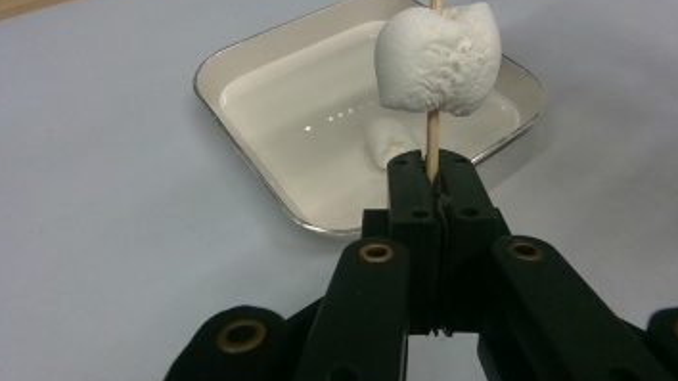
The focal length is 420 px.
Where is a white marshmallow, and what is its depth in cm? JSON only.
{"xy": [439, 52], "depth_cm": 10.0}
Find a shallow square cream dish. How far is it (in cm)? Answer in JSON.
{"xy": [286, 89], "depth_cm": 24.8}
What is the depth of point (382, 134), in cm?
22.2
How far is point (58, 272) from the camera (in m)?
0.178
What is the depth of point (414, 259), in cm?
7.8
